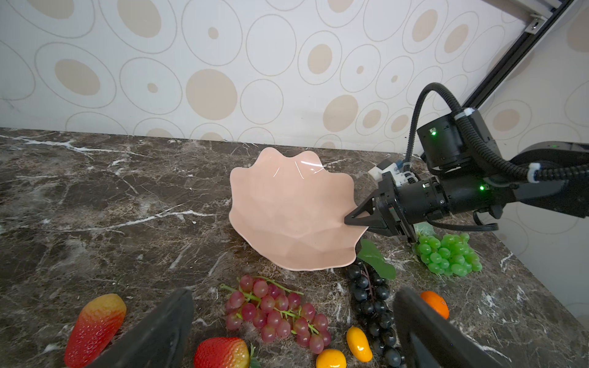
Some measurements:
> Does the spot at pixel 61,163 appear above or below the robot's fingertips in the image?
above
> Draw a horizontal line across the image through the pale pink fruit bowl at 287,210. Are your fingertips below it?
yep
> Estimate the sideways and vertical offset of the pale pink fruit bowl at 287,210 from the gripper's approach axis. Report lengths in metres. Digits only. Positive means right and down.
-0.006, 0.139
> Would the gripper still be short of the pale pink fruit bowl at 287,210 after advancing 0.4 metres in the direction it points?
nope
